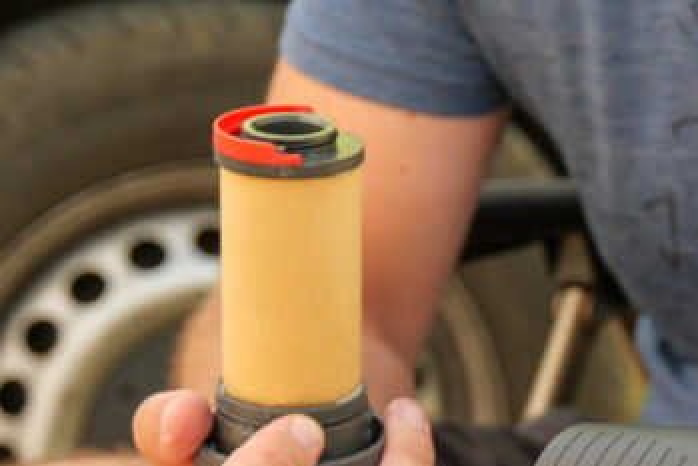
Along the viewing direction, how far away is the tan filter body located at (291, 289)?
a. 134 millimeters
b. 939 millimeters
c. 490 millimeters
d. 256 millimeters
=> b.
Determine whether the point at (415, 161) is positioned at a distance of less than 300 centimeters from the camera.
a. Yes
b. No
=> a.
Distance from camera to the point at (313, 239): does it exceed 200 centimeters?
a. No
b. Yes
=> a.
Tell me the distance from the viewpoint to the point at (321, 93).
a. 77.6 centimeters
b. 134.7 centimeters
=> b.
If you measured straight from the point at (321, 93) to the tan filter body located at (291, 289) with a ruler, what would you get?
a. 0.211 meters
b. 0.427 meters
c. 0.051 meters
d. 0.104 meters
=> b.
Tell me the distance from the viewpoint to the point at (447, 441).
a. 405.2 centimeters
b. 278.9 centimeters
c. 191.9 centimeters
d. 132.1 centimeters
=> d.
